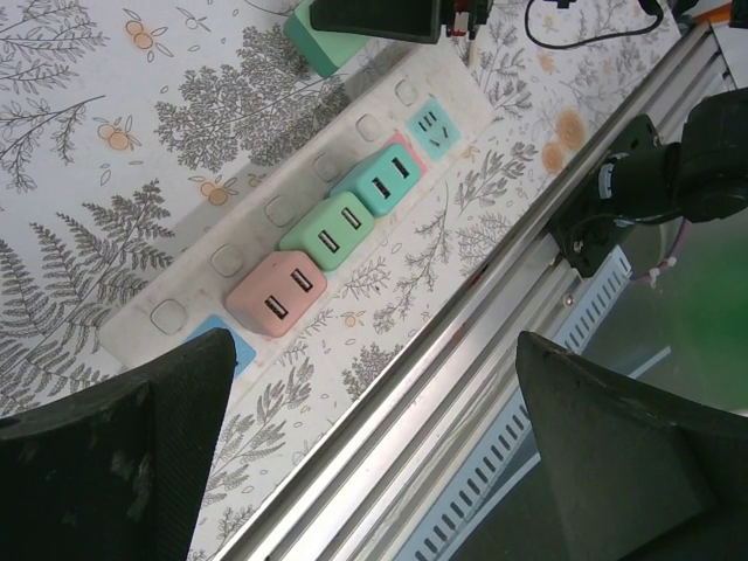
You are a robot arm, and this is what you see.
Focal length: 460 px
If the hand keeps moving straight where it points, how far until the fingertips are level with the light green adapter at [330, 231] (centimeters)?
8.5 centimeters in the pointing direction.

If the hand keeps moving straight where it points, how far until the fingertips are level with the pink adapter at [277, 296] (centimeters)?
5.0 centimeters in the pointing direction.

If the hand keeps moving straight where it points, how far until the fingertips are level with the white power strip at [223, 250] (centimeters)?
9.0 centimeters in the pointing direction.

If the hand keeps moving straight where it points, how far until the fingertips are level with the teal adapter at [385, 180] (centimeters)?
11.8 centimeters in the pointing direction.

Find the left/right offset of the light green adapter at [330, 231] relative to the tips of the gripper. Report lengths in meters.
For the light green adapter at [330, 231]: 0.022 meters to the left.

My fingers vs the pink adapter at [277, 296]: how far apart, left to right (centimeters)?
4.5 centimeters to the left, approximately.

